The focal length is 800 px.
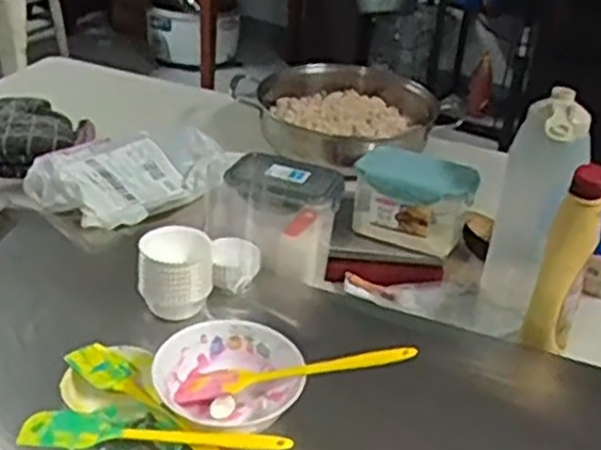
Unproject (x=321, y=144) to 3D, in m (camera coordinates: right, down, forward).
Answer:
(0.033, -0.125, 1.249)

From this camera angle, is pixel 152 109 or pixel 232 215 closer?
pixel 232 215

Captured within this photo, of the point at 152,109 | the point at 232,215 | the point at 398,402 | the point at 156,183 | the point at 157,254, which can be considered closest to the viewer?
the point at 398,402

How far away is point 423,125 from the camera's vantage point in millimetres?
1396

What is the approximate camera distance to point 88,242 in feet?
3.179

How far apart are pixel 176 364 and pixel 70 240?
1.084ft

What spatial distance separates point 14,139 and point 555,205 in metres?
0.738

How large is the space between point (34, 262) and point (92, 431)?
1.129 ft

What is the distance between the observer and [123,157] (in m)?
1.066

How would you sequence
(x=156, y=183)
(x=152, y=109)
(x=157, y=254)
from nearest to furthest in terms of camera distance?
(x=157, y=254) → (x=156, y=183) → (x=152, y=109)

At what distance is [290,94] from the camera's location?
149.7 centimetres

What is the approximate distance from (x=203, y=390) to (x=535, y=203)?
0.543 meters

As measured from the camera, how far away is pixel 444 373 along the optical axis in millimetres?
923

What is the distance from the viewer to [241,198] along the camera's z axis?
87.3cm

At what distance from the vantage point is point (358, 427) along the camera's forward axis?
747mm

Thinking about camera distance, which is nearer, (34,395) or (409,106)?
(34,395)

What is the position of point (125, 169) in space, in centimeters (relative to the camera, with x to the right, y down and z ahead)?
(-22.9, -7.3, 105.2)

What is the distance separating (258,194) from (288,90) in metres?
0.668

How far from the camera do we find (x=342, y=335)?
95.0 cm

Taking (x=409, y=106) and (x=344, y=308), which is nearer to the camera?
(x=344, y=308)

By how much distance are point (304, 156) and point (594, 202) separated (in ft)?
1.792

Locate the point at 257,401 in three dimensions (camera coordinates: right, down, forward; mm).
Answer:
(-38, 159, 724)

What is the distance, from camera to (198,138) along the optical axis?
1.143 meters
